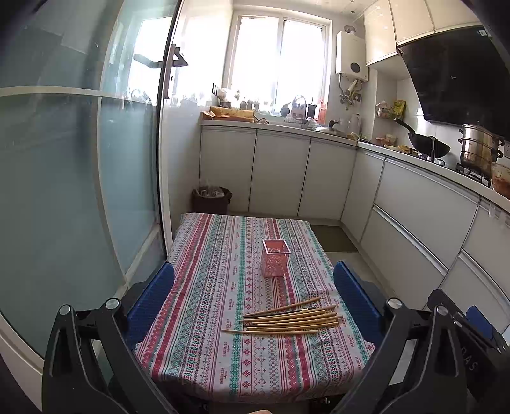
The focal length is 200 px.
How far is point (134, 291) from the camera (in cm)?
7.5
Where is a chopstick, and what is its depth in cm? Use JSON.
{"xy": [314, 299], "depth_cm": 51.6}
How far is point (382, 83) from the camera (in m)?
1.319
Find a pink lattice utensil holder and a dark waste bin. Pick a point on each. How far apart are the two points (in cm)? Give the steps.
Pink lattice utensil holder: pixel (275, 252), depth: about 62.5 cm
Dark waste bin: pixel (200, 204), depth: about 126.2 cm
Offset in the image plane: about 45.4 cm
Depth offset = 126.2 - 62.5 = 63.7 cm
Total distance = sqrt(offset in the image plane^2 + depth offset^2) = sqrt(45.4^2 + 63.7^2) = 78.2 cm
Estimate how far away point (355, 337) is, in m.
0.382
